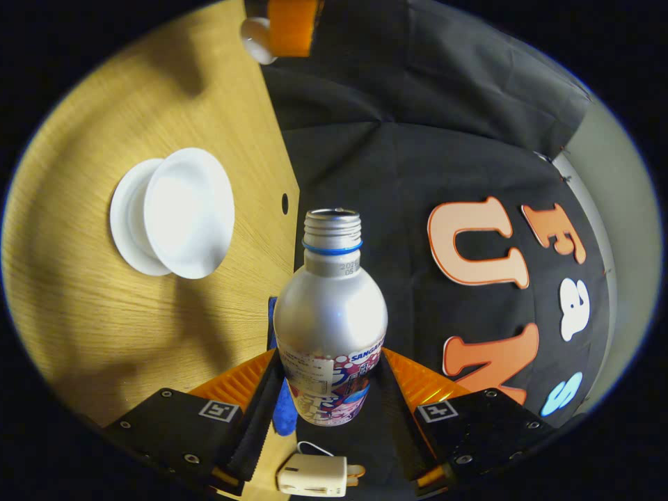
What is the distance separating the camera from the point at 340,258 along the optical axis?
0.290 ft

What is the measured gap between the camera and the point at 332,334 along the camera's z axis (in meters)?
0.083

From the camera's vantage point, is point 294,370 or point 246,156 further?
point 246,156

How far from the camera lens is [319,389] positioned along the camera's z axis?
0.094 metres

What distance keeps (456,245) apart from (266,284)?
0.489 meters

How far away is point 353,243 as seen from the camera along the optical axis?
0.090m

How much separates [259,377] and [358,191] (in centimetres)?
63.2

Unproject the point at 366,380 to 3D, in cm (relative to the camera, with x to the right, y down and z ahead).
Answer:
(1.9, 8.2, 10.4)

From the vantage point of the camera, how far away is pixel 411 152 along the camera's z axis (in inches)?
26.85

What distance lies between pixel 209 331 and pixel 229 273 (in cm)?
10.0

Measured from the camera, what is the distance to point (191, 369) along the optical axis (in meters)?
0.165

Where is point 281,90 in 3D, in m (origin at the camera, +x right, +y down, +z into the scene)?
(-0.171, -0.611, 0.548)

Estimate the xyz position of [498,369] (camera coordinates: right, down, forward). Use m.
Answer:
(0.421, 0.334, 0.367)

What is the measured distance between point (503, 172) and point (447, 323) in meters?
0.706

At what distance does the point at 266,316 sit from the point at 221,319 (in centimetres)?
15.5

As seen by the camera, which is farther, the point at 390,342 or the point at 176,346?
the point at 390,342

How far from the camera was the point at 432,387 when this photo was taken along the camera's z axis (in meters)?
0.081

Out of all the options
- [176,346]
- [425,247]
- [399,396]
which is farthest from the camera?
[425,247]

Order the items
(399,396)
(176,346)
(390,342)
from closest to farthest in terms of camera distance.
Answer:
(399,396) → (176,346) → (390,342)

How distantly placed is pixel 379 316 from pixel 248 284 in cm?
29.2

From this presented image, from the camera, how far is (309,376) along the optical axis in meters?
0.091

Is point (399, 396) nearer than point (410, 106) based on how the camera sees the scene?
Yes

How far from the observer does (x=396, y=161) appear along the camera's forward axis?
0.672 metres
